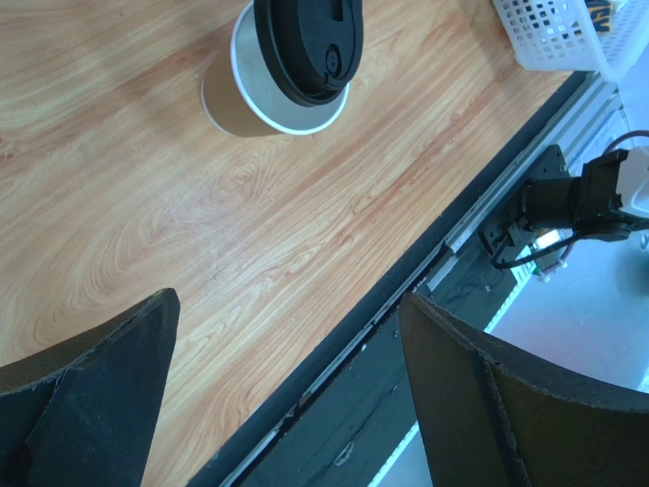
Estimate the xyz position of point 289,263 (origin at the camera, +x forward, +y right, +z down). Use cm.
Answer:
(39.0, -3.2, 1.8)

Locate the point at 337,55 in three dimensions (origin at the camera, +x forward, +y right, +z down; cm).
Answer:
(25.2, 0.7, -10.8)

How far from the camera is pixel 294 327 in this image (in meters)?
0.40

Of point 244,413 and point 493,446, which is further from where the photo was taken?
point 244,413

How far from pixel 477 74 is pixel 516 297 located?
28.1 centimetres

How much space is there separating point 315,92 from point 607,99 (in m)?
0.66

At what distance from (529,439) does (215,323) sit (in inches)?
12.08

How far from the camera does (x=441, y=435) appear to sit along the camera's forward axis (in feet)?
0.36

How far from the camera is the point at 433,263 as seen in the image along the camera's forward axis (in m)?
0.50

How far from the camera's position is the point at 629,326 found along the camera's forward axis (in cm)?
77.7

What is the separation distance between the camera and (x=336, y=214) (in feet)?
1.37

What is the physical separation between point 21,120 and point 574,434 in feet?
1.07

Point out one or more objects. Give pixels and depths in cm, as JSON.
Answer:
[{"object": "brown paper cup", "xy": [233, 101], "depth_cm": 28.2}]

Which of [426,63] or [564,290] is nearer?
[426,63]

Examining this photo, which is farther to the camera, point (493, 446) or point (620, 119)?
point (620, 119)

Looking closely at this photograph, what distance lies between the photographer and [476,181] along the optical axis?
0.54 meters

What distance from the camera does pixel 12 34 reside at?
0.865ft

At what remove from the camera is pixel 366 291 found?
1.453 ft
